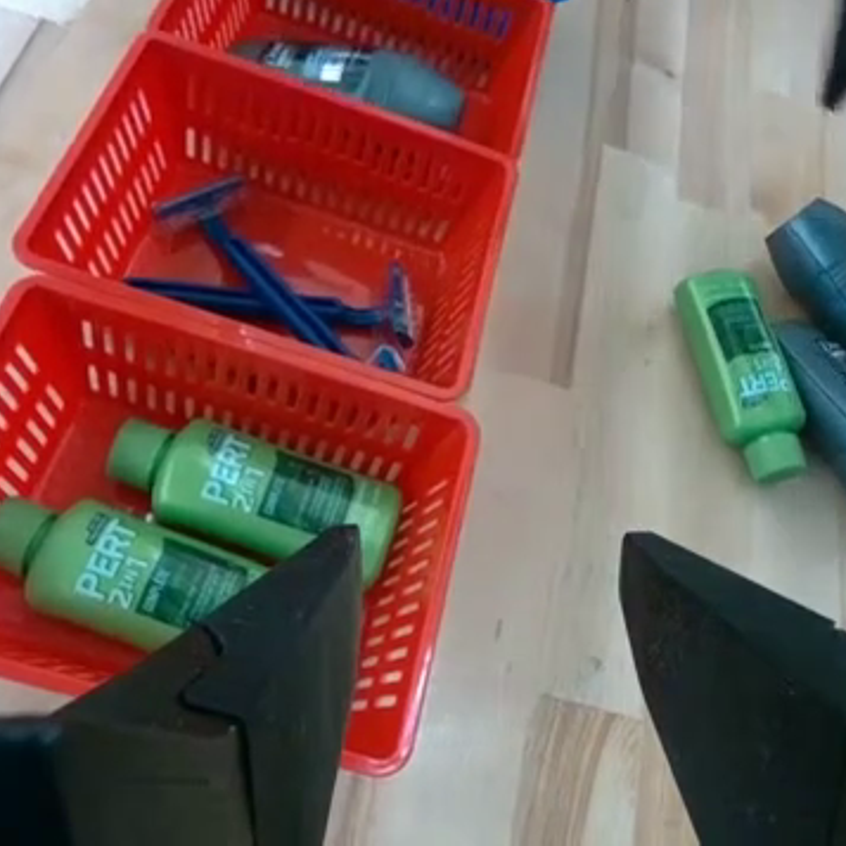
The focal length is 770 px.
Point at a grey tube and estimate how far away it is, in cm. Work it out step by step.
Pixel: (373, 81)
Edge pixels: (272, 40), (464, 104)
Apparent size = √((464 - 272)² + (104 - 40)²) = 202 px
Real size ≈ 8.9 cm
Distance = focal length × real size / apparent size = 770 × 8.9 / 202 = 33.9 cm
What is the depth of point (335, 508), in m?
0.260
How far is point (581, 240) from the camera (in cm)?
36.7
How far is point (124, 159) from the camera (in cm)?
28.5
